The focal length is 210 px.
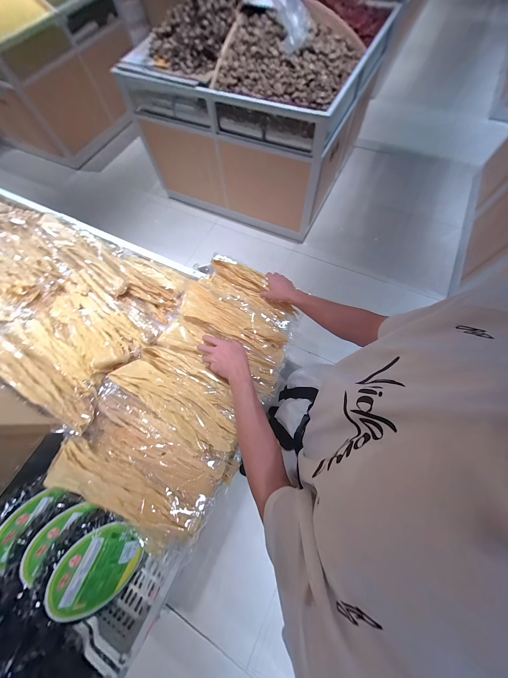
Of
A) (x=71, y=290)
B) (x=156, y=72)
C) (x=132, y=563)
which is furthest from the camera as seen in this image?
(x=156, y=72)

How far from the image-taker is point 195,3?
1.307 metres

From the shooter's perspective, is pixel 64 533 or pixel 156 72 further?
pixel 156 72

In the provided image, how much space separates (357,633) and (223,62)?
2195 mm

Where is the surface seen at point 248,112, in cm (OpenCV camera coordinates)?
(-3.3, -142.6, 134.2)

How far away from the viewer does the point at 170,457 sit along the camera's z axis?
490 millimetres

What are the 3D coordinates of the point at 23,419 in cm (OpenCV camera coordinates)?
(-49.0, 17.0, 45.4)

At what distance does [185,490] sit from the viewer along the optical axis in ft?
1.525

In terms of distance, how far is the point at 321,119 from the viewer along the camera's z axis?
1.179 meters

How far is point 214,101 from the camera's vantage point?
1361mm

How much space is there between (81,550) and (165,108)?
2.492 m

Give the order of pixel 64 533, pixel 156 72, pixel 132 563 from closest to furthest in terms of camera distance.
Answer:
1. pixel 64 533
2. pixel 132 563
3. pixel 156 72

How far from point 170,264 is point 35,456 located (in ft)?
2.285

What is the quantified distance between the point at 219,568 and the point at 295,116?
2844mm

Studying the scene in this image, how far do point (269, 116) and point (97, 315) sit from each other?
157.7 centimetres

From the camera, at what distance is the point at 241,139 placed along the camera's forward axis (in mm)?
1496

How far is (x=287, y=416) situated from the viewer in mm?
496

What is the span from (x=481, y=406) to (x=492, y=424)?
14 millimetres

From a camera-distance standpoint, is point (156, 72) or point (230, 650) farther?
point (156, 72)

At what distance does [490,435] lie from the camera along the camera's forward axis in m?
0.146

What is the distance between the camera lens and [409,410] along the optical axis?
0.207m

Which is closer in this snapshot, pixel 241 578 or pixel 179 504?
pixel 179 504

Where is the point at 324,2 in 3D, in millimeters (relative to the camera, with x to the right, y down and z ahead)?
(442, -2124, 1347)
